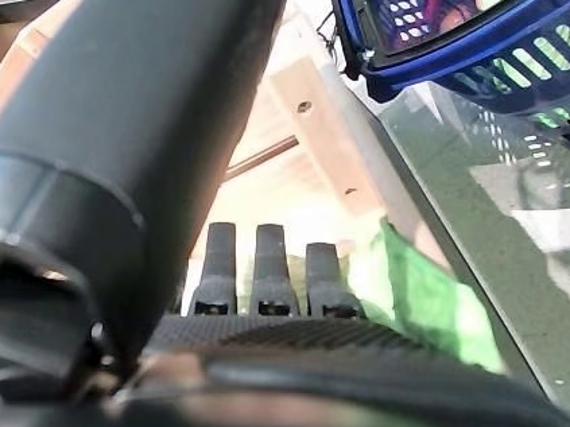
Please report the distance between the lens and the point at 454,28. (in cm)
~31.5 cm
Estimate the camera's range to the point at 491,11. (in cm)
~29.5 cm
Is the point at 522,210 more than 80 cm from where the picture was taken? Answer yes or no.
no
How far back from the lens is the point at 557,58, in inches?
~13.1 in
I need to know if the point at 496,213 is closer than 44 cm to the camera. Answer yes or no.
no
